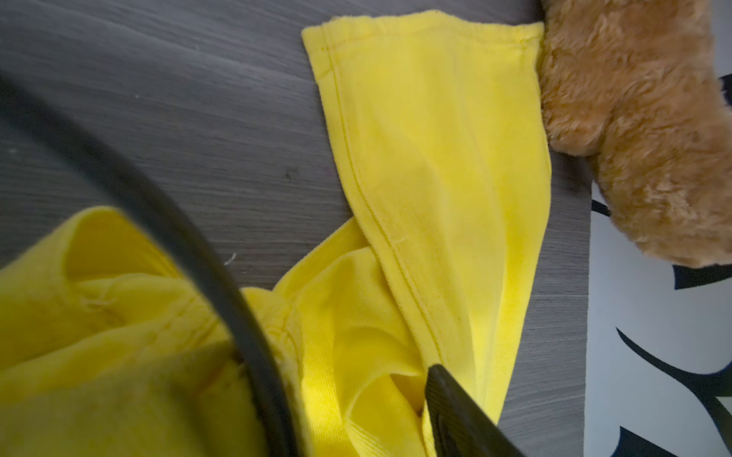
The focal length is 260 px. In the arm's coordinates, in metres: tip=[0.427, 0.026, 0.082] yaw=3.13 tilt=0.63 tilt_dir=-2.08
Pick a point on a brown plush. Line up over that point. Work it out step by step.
Brown plush: pixel (634, 107)
Spot straight below the gripper: (320, 326)
Error right in the picture ~ 0.197 m
Error up in the picture ~ 0.136 m
Picture right, in the arm's axes = (cos(yaw), sin(yaw)) = (cos(3.13), sin(3.13)) = (-1.000, 0.012)
Picture up, in the arm's axes = (-sin(yaw), cos(yaw)) = (-0.012, -1.000)
Move = error right * picture right + error up * picture up = 0.197 * (-1.000, 0.012) + 0.136 * (-0.012, -1.000) = (-0.199, -0.134) m
New position = tip + move = (0.427, 0.026) + (-0.199, -0.134) = (0.228, -0.108) m
Length of the move = sqrt((-0.199)**2 + (-0.134)**2) = 0.240 m
Lined up to begin with (within 0.02 m)? 0.240 >= 0.02, so no
